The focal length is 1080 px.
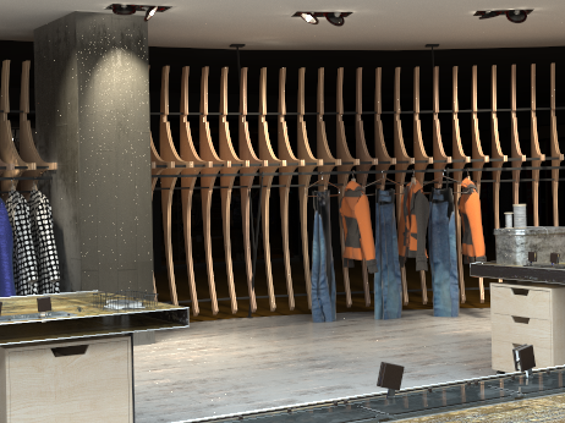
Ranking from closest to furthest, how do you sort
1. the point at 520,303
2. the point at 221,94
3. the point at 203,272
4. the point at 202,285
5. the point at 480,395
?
1. the point at 480,395
2. the point at 520,303
3. the point at 221,94
4. the point at 202,285
5. the point at 203,272

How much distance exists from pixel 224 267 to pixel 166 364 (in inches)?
405

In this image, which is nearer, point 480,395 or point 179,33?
point 480,395

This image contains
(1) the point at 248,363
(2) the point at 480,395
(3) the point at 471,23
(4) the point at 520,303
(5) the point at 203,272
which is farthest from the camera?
(5) the point at 203,272

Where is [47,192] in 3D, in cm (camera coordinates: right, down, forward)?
(-207, -17, 962)

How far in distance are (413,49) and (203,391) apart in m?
5.97

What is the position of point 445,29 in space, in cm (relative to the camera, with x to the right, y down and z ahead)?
(157, -175, 1035)

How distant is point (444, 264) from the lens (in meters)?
10.5

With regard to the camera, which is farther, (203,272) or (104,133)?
(203,272)

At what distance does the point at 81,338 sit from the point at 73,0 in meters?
4.15

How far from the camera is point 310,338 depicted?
9.32 m

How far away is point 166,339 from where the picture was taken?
9.50 metres

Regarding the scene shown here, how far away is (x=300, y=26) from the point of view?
9.94 metres

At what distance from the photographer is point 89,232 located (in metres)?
8.95

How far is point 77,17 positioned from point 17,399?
15.9 ft

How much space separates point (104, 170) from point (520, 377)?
646 cm

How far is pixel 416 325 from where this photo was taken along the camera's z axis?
32.6 ft

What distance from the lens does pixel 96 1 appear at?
333 inches

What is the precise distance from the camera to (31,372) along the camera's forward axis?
15.5 feet

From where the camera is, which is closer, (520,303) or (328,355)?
(520,303)

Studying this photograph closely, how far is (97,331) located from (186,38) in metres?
6.15

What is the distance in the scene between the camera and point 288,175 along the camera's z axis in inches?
426

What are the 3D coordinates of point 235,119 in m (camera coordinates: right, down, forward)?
(-0.81, -1.59, 18.63)
